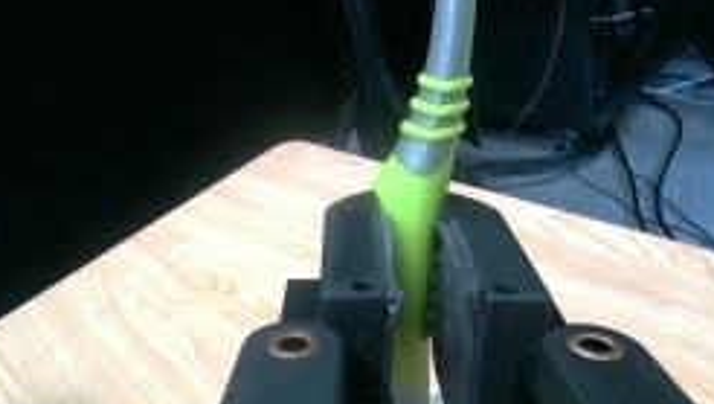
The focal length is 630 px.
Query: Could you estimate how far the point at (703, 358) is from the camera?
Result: 33.7 cm
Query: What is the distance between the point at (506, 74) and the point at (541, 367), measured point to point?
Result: 171.3 cm
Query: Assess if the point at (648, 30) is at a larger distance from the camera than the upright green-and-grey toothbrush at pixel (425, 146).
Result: Yes
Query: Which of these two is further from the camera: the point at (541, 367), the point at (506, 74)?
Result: The point at (506, 74)
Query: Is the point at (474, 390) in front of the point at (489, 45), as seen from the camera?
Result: Yes
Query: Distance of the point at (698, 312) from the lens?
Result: 36.5 cm
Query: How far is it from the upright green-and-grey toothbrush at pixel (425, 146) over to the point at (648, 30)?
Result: 196.3 cm
